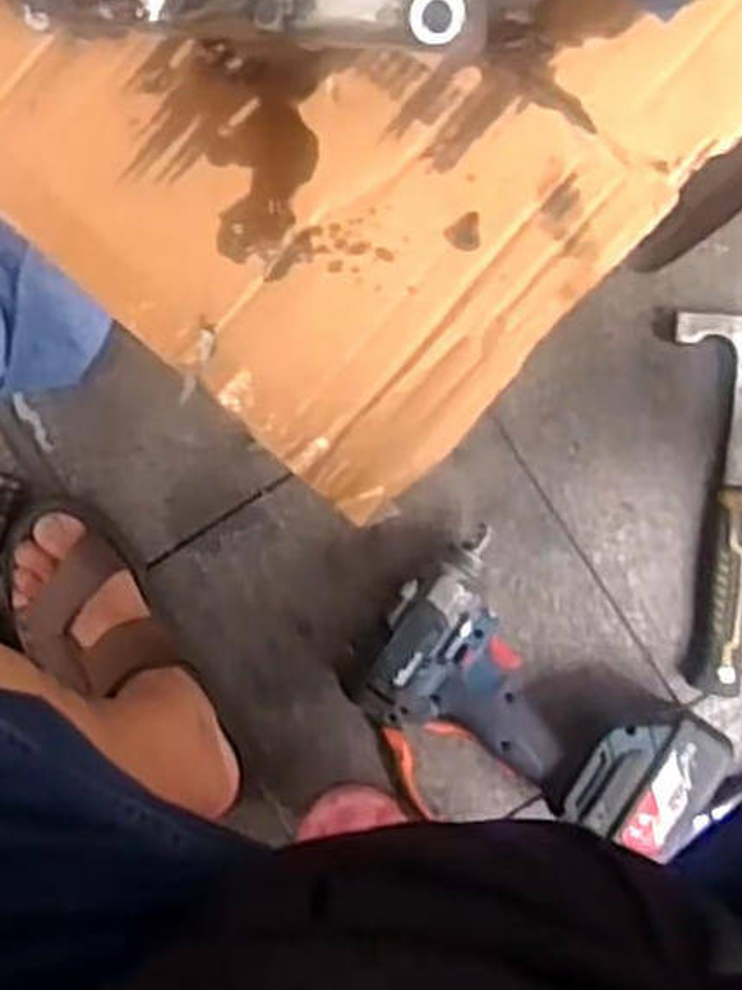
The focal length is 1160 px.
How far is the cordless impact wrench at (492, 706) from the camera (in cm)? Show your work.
Edges: (385, 613), (671, 853)
Physical size parallel to the image plane: about 26.8 cm
Apparent size = sqrt((671 - 385)^2 + (853 - 613)^2) = 373 px
Distance from the camera = focal length * physical size / apparent size = 1160 * 26.8 / 373 = 83.3 cm
